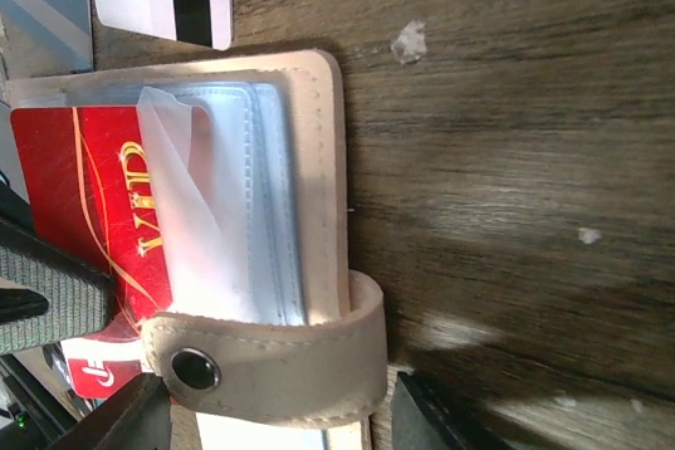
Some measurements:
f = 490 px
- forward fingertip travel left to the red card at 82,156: 4.0 centimeters
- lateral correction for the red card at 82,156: left
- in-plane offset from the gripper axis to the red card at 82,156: 4.8 centimeters to the left; 3.7 centimeters up
